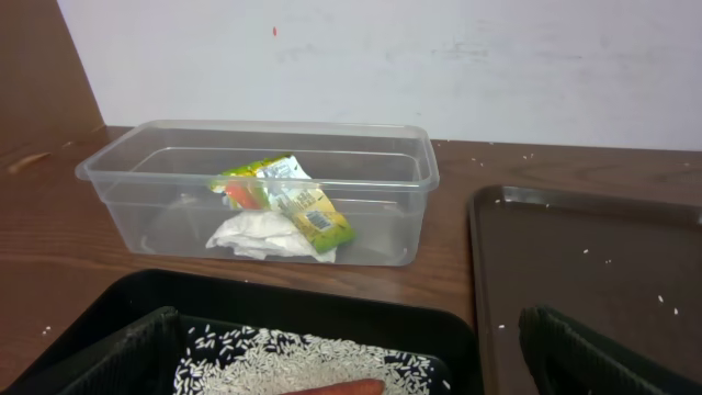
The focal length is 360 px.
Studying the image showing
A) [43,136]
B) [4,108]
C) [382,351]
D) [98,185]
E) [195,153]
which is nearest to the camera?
[382,351]

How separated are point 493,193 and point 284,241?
272 mm

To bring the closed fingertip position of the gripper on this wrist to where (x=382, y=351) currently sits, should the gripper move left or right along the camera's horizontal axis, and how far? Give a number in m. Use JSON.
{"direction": "right", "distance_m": 0.023}

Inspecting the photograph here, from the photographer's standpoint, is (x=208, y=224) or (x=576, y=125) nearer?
(x=208, y=224)

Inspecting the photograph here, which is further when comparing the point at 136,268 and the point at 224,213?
the point at 136,268

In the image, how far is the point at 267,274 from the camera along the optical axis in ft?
1.116

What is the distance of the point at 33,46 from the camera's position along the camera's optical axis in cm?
54.5

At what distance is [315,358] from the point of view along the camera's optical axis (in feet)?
0.856

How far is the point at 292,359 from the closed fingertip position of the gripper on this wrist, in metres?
0.190

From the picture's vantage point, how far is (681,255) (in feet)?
1.176

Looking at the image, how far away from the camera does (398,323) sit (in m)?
0.259

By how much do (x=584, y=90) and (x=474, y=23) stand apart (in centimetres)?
20.2

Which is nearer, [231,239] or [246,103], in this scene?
[231,239]

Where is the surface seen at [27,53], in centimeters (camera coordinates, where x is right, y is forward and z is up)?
(-49.6, 53.9, 22.1)

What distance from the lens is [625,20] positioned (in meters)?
0.489

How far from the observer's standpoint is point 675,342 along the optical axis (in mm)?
274

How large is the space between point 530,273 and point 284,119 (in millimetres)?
456

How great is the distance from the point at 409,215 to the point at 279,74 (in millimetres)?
391

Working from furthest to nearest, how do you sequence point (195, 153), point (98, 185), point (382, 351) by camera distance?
point (195, 153) → point (98, 185) → point (382, 351)

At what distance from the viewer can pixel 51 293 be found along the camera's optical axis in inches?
12.57

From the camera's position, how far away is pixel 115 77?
24.35 inches

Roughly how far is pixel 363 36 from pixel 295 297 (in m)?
0.423

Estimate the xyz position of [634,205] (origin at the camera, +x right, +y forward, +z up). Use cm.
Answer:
(33.7, 42.2, -0.9)

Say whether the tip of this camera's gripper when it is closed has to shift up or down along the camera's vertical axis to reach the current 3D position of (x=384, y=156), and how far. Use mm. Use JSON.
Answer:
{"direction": "up", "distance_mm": 82}

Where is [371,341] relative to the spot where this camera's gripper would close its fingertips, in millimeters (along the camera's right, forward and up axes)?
(15, 175, -75)

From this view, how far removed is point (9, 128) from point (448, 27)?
0.662 metres

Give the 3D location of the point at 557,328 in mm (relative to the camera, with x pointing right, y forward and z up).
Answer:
(47, 80, -30)
